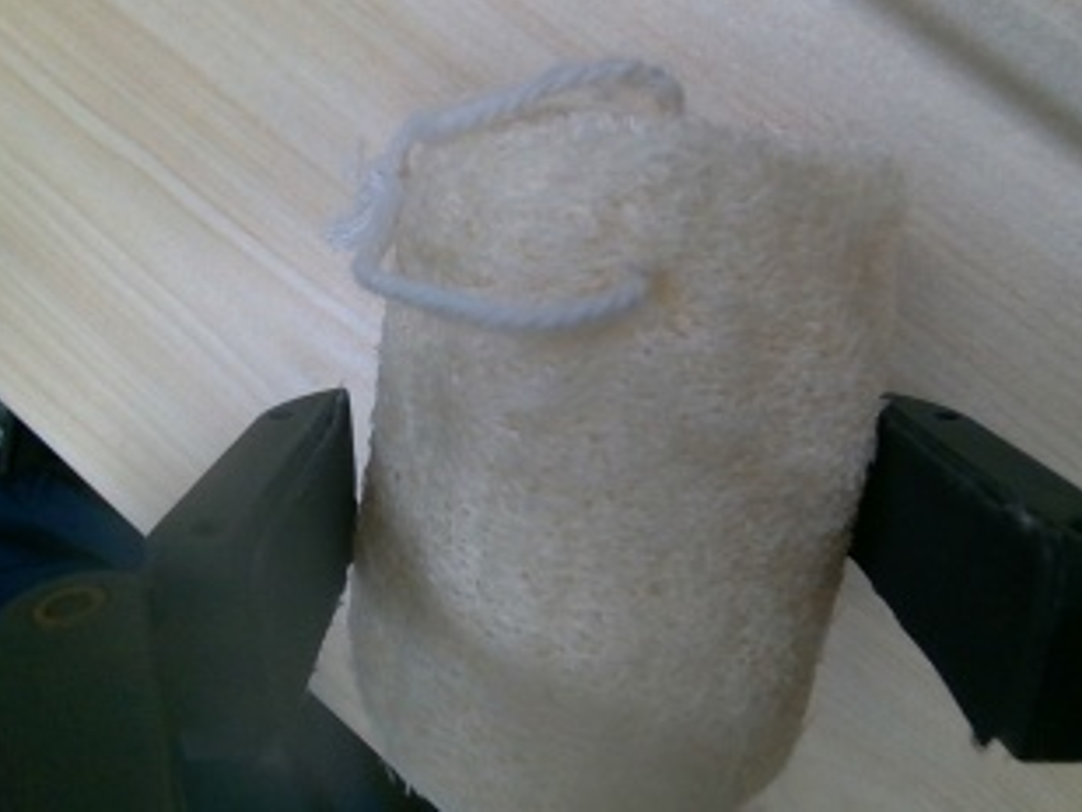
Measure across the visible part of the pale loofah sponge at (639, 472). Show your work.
Physical size ≈ 5.2 cm
Edge pixels: (373, 442), (857, 498)
Size in pixels = sqrt((857 - 373)^2 + (498 - 442)^2) = 487 px
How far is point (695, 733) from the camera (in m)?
0.079
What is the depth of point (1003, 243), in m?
0.109
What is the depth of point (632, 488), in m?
0.073
